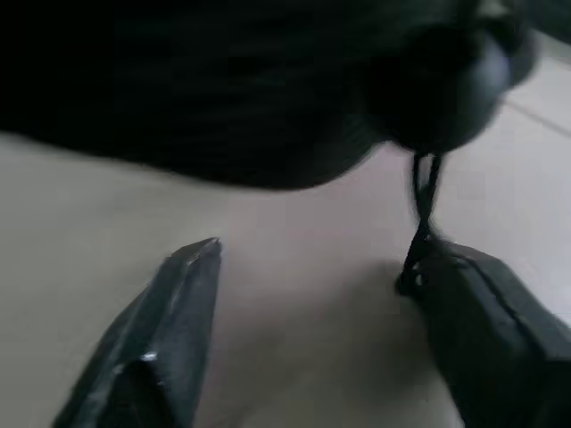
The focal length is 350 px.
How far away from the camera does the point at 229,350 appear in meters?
0.087

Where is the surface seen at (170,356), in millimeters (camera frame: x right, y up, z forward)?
(-20, -25, 62)

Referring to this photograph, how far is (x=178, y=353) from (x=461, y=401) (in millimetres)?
57

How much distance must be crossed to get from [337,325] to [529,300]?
0.145ft

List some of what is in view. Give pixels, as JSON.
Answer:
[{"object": "dark round bead", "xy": [446, 88]}, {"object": "thin black cord", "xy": [422, 201]}]

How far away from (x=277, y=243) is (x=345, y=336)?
0.033 m

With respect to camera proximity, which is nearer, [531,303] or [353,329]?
[531,303]

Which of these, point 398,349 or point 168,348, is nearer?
point 168,348

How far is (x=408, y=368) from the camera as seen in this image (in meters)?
0.085

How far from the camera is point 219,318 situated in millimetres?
91

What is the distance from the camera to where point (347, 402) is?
0.262ft

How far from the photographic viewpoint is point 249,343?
0.088 m

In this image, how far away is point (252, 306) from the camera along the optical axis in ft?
0.305

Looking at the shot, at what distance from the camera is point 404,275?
10.2cm

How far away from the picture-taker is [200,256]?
0.276 ft

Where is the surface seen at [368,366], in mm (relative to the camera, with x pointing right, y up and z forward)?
(21, -37, 85)
